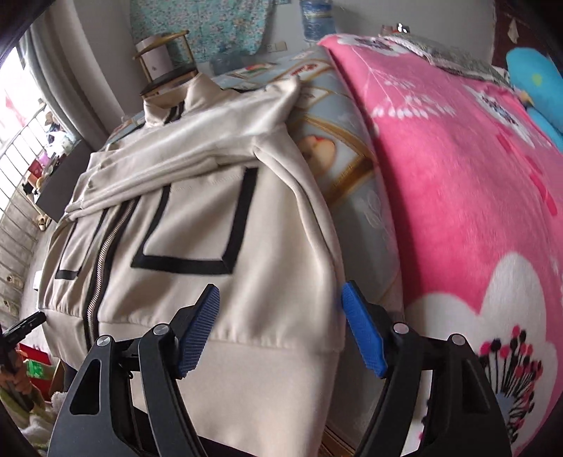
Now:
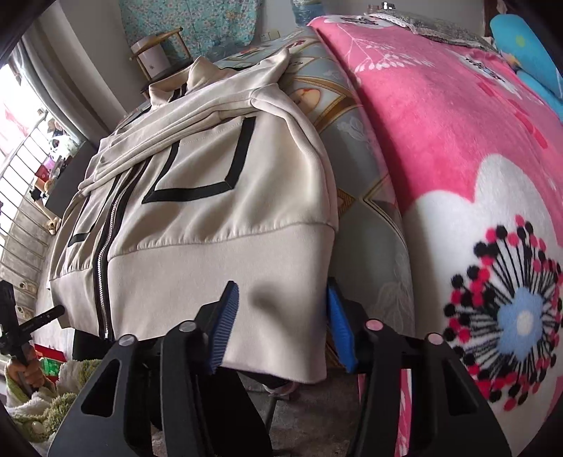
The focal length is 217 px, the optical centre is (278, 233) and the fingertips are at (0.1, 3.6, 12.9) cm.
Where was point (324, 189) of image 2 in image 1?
[334, 304]
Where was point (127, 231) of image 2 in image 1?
[117, 298]
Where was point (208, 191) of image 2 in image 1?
[203, 268]
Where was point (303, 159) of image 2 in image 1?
[312, 255]
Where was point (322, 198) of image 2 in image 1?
[331, 321]
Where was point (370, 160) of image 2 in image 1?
[385, 256]
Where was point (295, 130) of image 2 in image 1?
[304, 209]
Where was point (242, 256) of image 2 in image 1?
[243, 365]
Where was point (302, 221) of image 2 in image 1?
[308, 348]
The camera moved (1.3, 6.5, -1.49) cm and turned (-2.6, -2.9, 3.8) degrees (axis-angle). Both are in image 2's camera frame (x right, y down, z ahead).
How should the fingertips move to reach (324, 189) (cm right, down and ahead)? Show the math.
In image 1: (334, 304)
Lens distortion: small
Corrected for the turn = (334, 304) rotated by (2.6, 2.9, -3.8) degrees = (349, 290)
Disparity in y = 290 - 189 = 101 px
Pixels from centre = 290 - 233 = 57 px
Depth = (focal length * move down - pixels from centre * move ahead) / disparity = (217 * 6.5 - 57 * (-1.49)) / 101 = (1410.5 - (-84.93)) / 101 = 1495.43 / 101 = 14.8 cm
Right of the camera = (x - centre x) * depth / focal length = (324 - 278) * 14.8 / 217 = 3.1 cm
Down from the camera = (y - centre y) * depth / focal length = (189 - 233) * 14.8 / 217 = -3.0 cm
From the fingertips = (right, down, depth) - fingertips = (3.1, -3.0, 14.8) - (0.1, 3.6, 12.9) = (3.0, -6.6, 1.9) cm
Between the fingers? no
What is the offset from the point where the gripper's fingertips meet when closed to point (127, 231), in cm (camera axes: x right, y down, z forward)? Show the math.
In image 1: (117, 298)
Lens distortion: too large to triangulate
Depth ≈ 18.0 cm
Right of the camera ≈ -15.3 cm
Down from the camera ≈ -0.2 cm
From the fingertips = (right, down, depth) - fingertips = (-15.3, -0.2, 18.0) - (0.1, 3.6, 12.9) = (-15.4, -3.8, 5.1) cm
Between the fingers? no
